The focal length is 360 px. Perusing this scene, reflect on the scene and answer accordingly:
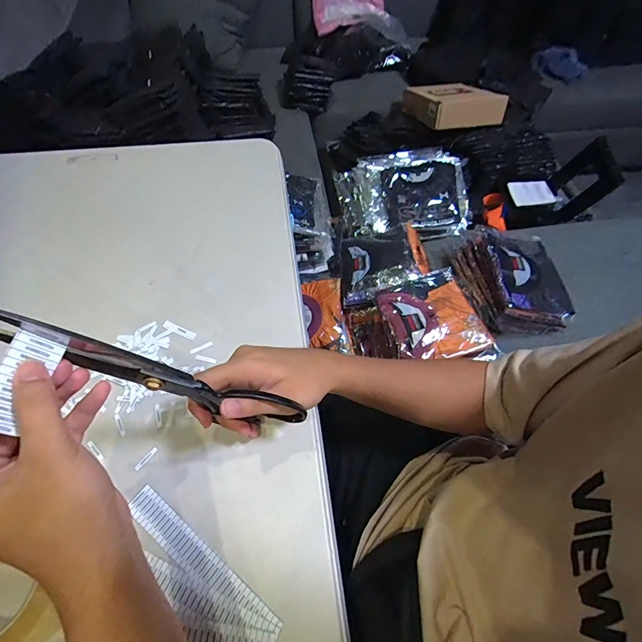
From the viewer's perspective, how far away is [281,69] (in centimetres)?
135.7

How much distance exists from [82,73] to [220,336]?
2.646ft

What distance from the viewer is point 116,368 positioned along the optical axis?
26.3 centimetres

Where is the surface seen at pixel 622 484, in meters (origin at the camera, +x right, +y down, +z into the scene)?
(0.227, 0.123, 0.270)

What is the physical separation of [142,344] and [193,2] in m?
1.382

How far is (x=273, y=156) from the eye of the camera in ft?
1.940

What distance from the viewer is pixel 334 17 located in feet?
4.306

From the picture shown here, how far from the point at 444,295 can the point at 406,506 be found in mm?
452

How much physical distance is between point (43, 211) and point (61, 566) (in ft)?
1.684

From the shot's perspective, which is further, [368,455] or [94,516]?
[368,455]

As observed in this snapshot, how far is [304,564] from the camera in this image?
324 mm

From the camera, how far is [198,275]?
486 mm

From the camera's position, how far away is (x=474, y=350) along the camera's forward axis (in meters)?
0.710

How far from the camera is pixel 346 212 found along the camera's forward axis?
1002 mm

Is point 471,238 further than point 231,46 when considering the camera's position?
No

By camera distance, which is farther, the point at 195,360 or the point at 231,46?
the point at 231,46

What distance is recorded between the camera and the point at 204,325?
17.55 inches

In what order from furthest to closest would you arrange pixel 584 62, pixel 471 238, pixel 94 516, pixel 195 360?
1. pixel 584 62
2. pixel 471 238
3. pixel 195 360
4. pixel 94 516

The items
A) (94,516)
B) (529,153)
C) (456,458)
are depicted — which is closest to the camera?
(94,516)

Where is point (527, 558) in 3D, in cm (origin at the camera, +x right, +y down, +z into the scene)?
(19.4, 22.3, 33.7)

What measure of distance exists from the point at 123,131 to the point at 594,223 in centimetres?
124.4

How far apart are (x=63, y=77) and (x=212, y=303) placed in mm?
777

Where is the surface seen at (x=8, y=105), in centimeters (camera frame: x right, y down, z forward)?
(-62.5, -43.2, 71.8)
